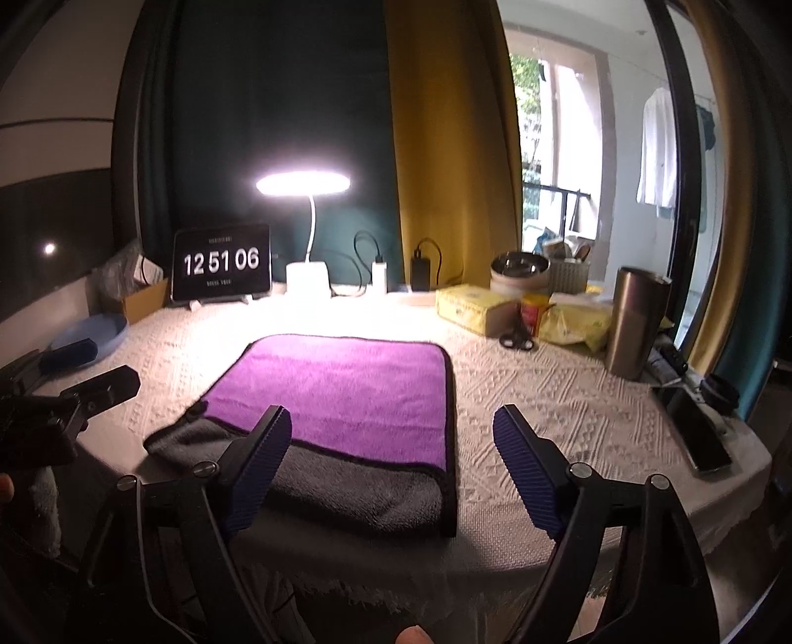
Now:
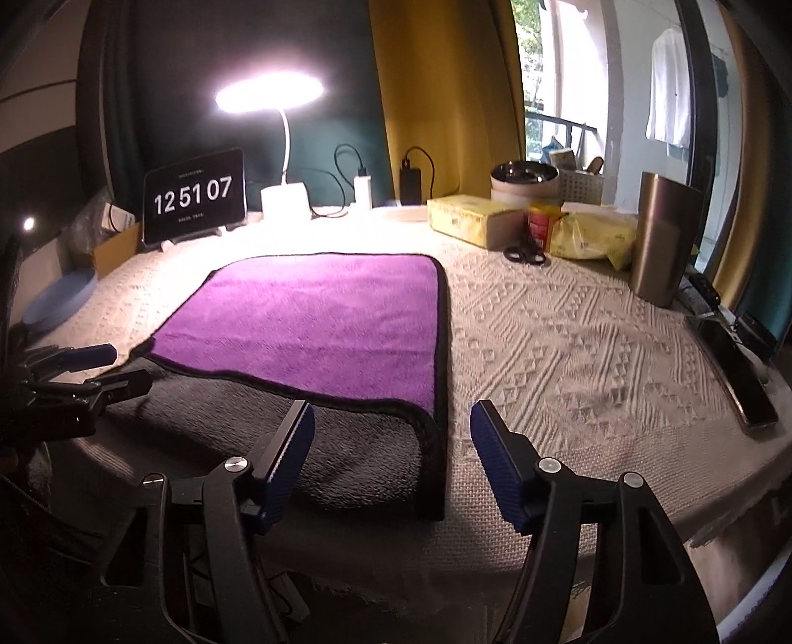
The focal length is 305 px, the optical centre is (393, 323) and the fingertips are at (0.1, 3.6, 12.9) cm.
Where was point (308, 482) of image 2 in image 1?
[367, 515]
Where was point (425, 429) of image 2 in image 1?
[443, 480]
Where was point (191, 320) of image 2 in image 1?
[238, 388]
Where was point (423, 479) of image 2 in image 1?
[444, 510]
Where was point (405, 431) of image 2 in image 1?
[430, 482]
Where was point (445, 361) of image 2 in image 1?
[452, 434]
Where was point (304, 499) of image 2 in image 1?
[363, 527]
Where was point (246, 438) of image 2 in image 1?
[318, 488]
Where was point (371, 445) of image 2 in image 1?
[407, 491]
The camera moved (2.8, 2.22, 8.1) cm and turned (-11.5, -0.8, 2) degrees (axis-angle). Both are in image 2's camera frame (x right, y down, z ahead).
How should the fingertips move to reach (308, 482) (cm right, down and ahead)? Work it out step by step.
Match in image 1: (367, 515)
Lens distortion: too large to triangulate
Depth ≈ 12.4 cm
Right of the camera ≈ -4.0 cm
Down from the camera ≈ 7.4 cm
From the fingertips = (right, down, depth) - fingertips = (-4.0, 7.4, 12.4) - (0.1, 3.6, 12.9) = (-4.1, 3.8, -0.5) cm
Between the fingers? no
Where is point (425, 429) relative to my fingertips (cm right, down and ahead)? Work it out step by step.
Match in image 1: (443, 480)
Lens distortion: too large to triangulate
Depth ≈ 13.9 cm
Right of the camera ≈ 1.6 cm
Down from the camera ≈ 5.1 cm
From the fingertips = (right, down, depth) - fingertips = (1.6, 5.1, 13.9) - (0.1, 3.6, 12.9) = (1.5, 1.5, 1.0) cm
Between the fingers? maybe
